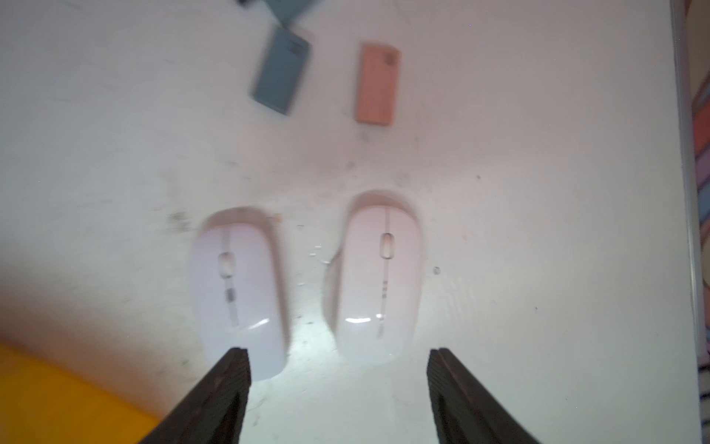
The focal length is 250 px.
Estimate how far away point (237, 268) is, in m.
0.175
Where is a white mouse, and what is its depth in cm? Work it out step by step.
Location: (233, 272)
Endpoints: (194, 309), (278, 297)
Size in the image = √((278 - 194)² + (309 - 297)²) = 85 px
True size ≈ 6.1 cm
Depth = focal length × true size / size in the image = 250 × 6.1 / 85 = 17.9 cm
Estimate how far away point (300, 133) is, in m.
0.183
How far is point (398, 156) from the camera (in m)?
0.190
